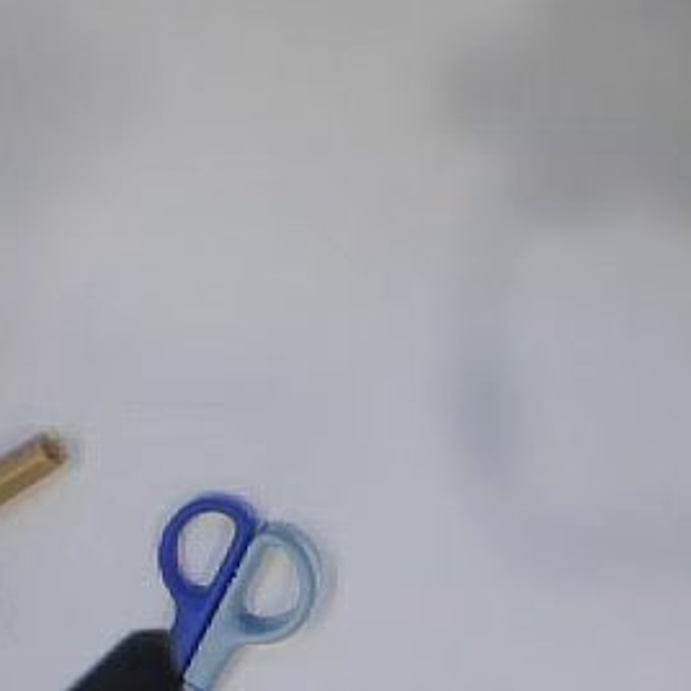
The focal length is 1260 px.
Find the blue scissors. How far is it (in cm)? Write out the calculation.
Pixel: (217, 622)
Opposite edges: (168, 526), (264, 644)
Size in pixels = sqrt((264 - 168)**2 + (644 - 526)**2) = 152 px
True size ~ 4.9 cm
Depth = focal length * true size / size in pixels = 1260 * 4.9 / 152 = 40.6 cm
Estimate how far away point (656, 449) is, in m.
0.37
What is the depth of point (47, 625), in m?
0.41
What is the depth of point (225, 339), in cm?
39.8
